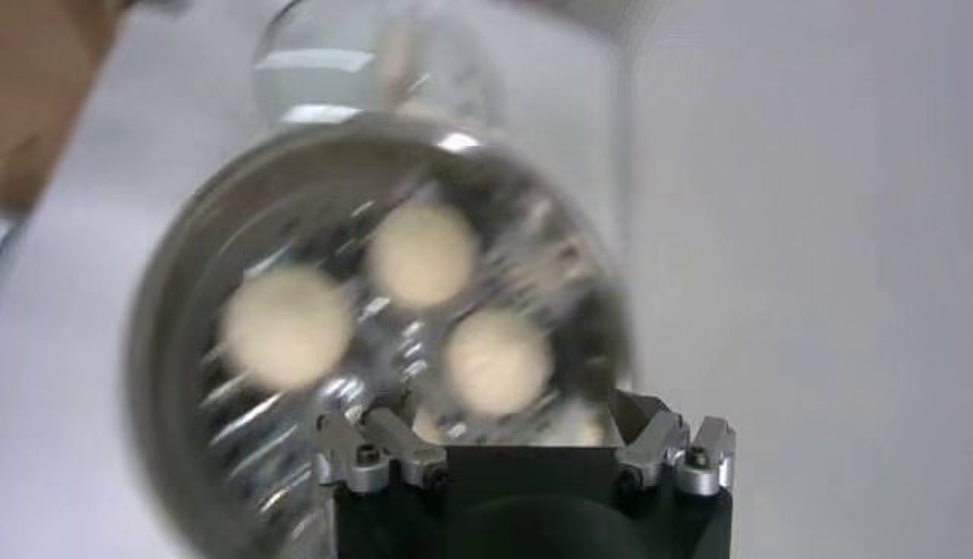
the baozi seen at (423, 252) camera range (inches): 14.2
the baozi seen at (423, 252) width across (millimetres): 78
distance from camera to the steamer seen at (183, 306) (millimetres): 299
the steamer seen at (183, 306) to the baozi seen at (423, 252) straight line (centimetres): 15.3
